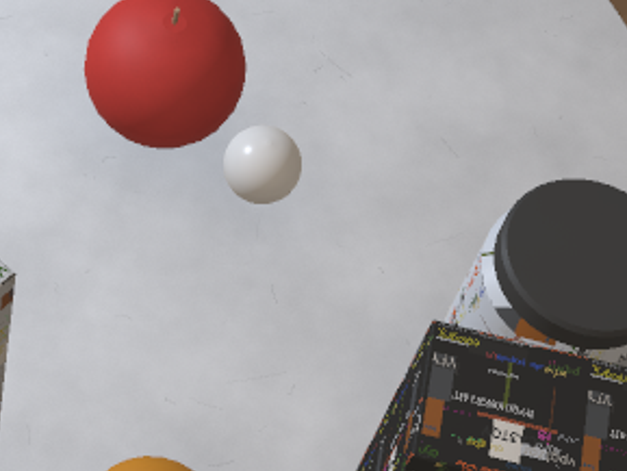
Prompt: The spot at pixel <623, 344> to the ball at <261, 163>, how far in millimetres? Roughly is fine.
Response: 225

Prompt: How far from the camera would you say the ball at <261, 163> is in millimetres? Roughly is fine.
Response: 954

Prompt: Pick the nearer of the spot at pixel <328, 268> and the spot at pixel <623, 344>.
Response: spot at pixel <623, 344>

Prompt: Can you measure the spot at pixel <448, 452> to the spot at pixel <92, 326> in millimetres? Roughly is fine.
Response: 264

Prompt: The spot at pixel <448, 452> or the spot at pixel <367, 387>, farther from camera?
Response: spot at pixel <367, 387>

